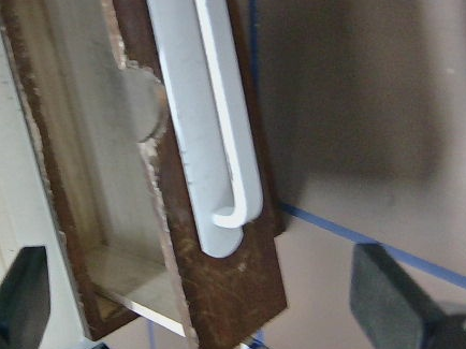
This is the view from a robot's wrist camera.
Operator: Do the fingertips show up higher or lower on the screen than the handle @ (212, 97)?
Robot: Lower.
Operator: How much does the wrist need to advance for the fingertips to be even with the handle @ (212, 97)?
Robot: Approx. 11.0 centimetres.
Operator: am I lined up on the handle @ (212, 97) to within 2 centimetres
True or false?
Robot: false
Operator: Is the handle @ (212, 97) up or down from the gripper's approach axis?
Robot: Up.
